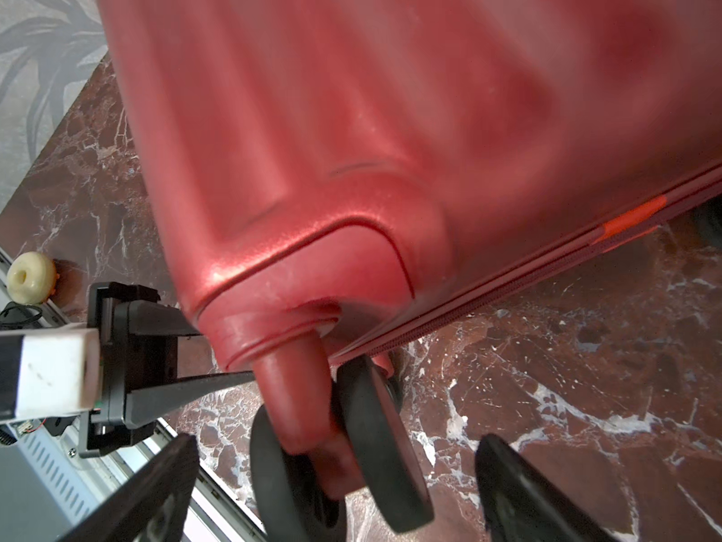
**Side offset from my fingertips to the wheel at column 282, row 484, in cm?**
left 1.5 centimetres

